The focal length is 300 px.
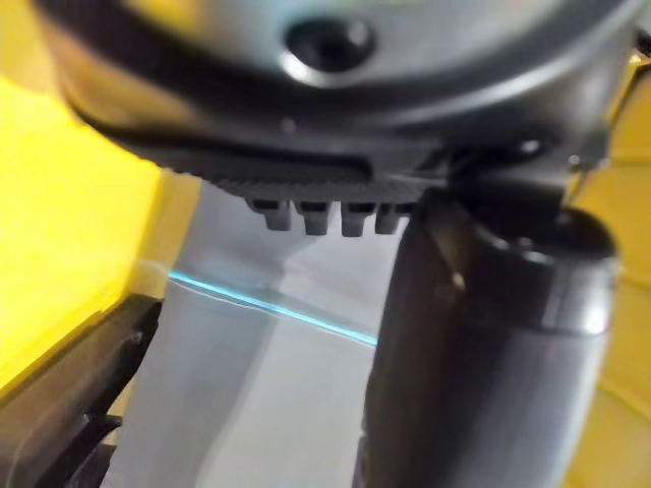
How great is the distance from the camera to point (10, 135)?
0.208 feet

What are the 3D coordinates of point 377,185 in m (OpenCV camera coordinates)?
(0.008, -0.016, 0.066)

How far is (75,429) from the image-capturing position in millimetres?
71

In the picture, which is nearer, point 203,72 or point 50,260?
point 203,72

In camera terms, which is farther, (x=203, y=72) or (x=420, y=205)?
(x=420, y=205)

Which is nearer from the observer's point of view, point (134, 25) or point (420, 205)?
point (134, 25)

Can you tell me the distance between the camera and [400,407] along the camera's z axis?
66 millimetres

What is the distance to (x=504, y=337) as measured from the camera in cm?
5.3

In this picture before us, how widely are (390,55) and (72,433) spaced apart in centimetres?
10.4

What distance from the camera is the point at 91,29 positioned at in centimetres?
4.4

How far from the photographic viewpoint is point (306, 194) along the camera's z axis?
7.4cm

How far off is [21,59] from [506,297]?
12.9 cm

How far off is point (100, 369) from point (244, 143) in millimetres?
72

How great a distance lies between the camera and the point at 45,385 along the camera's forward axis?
6.8cm

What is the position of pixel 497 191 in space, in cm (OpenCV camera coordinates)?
(3.0, -1.3, 5.7)

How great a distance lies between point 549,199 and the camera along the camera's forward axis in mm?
55

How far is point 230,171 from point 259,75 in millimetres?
20

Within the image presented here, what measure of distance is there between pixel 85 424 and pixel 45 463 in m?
0.01

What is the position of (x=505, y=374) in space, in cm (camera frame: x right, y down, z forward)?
(2.9, 2.0, 5.3)

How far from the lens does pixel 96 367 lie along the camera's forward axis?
0.259ft

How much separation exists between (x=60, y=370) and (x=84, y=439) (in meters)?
0.02
